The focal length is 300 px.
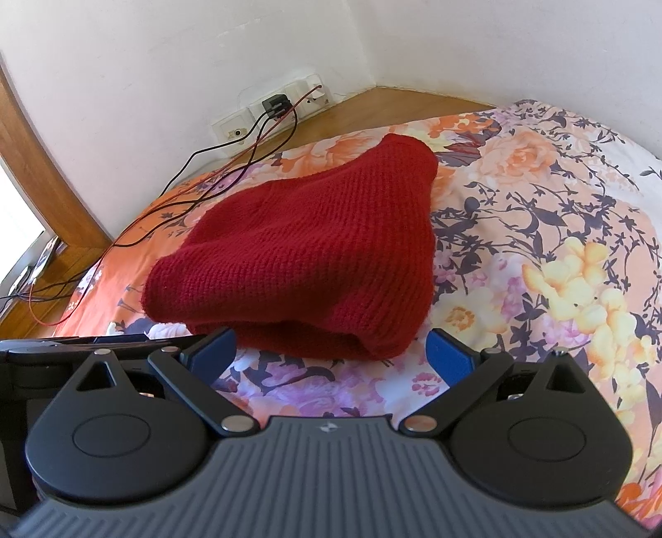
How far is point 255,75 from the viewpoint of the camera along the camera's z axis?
587mm

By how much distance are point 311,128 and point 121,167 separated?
42.8 cm

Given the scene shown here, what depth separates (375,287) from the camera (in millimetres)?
173

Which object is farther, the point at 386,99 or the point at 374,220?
the point at 386,99

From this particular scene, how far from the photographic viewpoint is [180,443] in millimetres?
46

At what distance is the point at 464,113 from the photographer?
19.05 inches

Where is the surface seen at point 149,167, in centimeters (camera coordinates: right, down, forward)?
(-39.3, -20.1, 57.6)

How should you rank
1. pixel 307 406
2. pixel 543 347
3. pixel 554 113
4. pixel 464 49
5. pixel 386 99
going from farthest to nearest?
pixel 386 99 > pixel 464 49 > pixel 554 113 > pixel 307 406 > pixel 543 347

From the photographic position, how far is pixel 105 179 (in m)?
0.53

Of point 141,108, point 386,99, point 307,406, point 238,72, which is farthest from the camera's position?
point 386,99

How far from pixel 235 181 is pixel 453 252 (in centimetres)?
41.8

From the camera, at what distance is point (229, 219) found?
28.4 cm

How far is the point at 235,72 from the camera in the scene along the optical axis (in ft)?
1.84

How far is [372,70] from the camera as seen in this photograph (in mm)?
700

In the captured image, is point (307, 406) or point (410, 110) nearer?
point (307, 406)

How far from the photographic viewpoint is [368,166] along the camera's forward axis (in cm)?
26.2

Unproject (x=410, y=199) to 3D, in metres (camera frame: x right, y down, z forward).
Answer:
(0.059, -0.044, 0.221)

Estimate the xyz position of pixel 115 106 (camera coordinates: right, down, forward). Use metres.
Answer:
(-0.440, -0.315, 0.467)

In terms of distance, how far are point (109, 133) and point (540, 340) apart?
2.488 ft

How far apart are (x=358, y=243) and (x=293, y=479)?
14.8 centimetres

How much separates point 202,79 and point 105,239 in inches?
16.50

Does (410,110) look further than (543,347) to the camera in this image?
Yes

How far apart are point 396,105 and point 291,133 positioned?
0.24 metres
